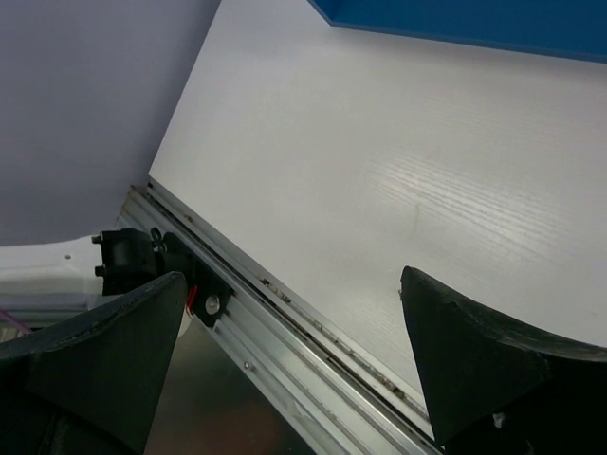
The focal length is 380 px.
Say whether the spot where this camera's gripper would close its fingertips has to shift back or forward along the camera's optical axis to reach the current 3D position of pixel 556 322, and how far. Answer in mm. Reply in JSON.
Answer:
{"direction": "forward", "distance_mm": 151}

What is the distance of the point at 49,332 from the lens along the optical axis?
0.087 meters

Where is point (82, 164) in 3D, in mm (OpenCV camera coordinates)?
(-410, -121, 683)

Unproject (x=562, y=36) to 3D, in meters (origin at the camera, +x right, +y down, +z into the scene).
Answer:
(0.229, -0.172, 0.329)

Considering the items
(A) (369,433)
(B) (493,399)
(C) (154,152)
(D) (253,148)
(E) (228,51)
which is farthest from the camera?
(C) (154,152)

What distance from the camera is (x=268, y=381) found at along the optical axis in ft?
1.519

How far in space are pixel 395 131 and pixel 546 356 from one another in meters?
0.386

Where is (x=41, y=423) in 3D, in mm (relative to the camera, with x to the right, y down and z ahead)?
(-48, 35, 68)

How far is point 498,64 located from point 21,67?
2.174ft

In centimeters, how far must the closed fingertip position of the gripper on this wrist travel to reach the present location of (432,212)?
26.7

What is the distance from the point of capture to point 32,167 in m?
0.633

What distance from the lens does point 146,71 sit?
0.685 meters

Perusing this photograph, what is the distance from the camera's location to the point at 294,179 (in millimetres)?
495

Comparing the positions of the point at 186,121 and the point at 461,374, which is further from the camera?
the point at 186,121

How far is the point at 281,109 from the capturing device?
533mm

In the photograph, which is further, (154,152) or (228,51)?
(154,152)

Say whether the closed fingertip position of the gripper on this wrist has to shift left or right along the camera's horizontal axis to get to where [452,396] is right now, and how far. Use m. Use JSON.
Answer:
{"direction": "right", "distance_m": 0.044}

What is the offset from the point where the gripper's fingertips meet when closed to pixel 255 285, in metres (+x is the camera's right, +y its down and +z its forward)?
(-0.062, 0.056, 0.359)

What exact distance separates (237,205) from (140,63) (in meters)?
0.353

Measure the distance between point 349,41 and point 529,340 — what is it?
48.7 cm

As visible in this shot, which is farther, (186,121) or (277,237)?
(186,121)

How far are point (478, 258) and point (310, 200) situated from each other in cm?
21.1

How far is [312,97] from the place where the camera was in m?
0.503

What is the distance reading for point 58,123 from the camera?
63.0 cm

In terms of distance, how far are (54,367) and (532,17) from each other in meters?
0.441

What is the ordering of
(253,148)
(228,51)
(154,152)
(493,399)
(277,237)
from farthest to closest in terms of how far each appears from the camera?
(154,152)
(228,51)
(253,148)
(277,237)
(493,399)

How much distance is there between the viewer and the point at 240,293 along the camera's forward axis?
517 millimetres
